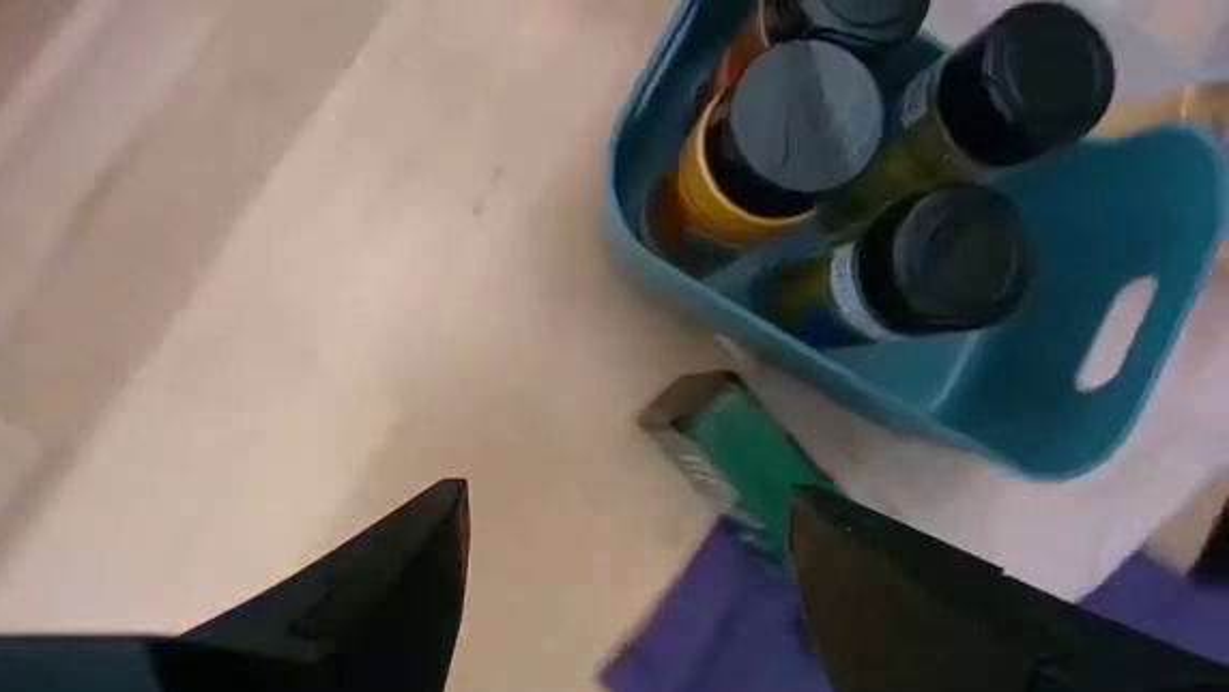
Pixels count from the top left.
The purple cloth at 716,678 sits 300 millimetres from the camera.
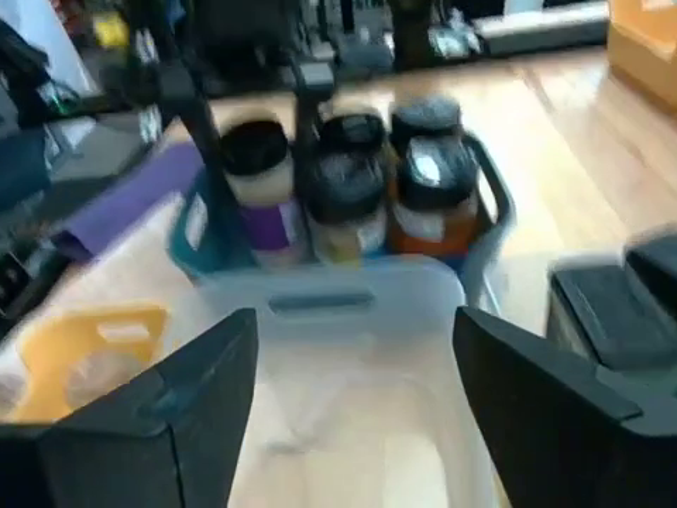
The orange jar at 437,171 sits 245 millimetres from the camera.
